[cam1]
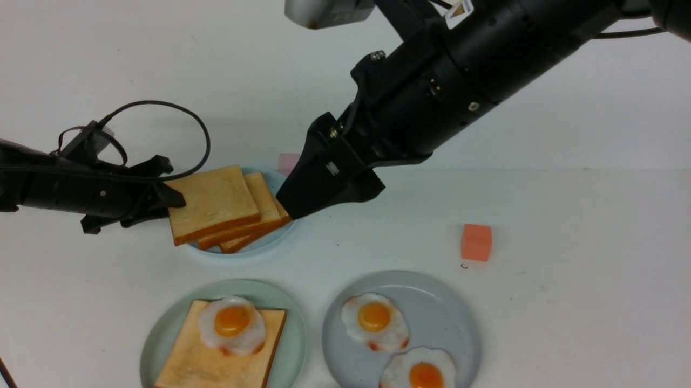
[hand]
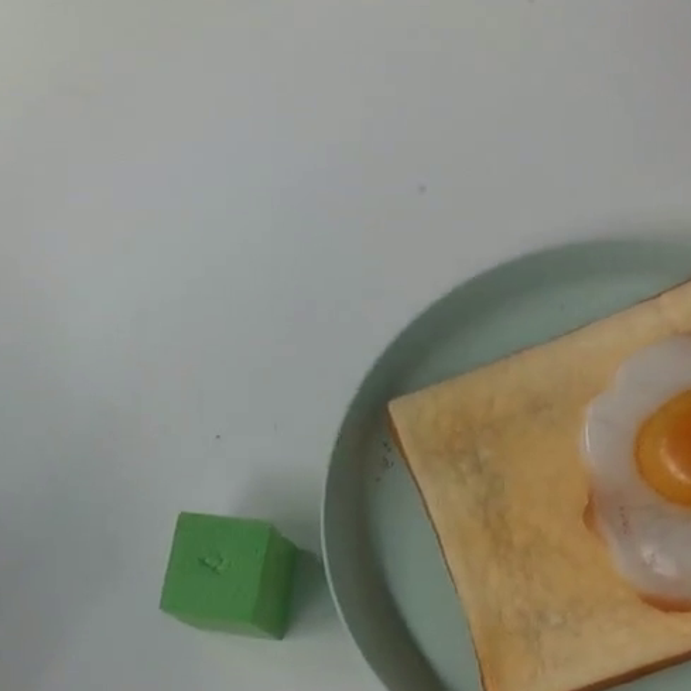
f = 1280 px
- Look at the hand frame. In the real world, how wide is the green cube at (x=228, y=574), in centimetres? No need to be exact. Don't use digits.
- Five centimetres.
